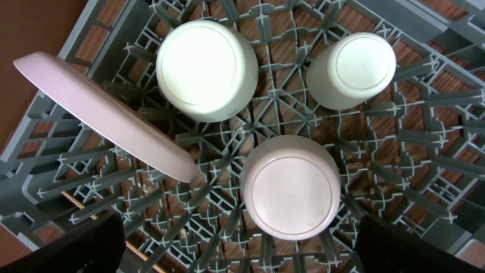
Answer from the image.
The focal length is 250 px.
**Sideways move to line up with the plate at (107,114), please. [centimetres]**
left by 9.3

**How far the fingers are from the rack at (424,152)? [centimetres]**
31.6

**In the direction the fingers point, how far is the plate at (107,114) ahead of the jaws? [centimetres]**
8.9

